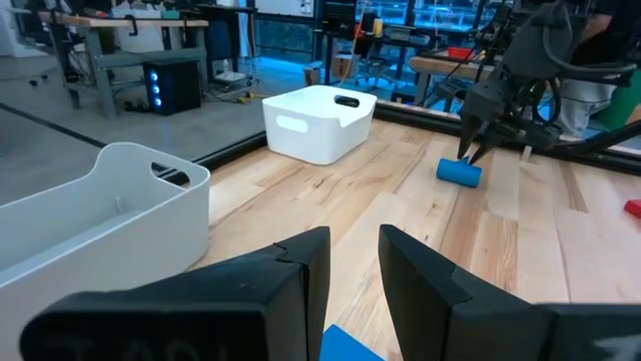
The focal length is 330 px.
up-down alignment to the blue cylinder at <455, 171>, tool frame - down by 9.4 centimeters
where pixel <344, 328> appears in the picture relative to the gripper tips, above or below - below
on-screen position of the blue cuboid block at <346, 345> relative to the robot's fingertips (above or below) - below
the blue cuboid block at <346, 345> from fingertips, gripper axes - right by 0.4 centimeters, down by 11.3 centimeters, forward by 6.3 centimeters
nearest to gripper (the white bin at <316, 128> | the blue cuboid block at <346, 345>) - the blue cuboid block
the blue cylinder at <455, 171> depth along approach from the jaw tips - 36.9 centimeters
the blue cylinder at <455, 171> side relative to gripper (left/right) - right
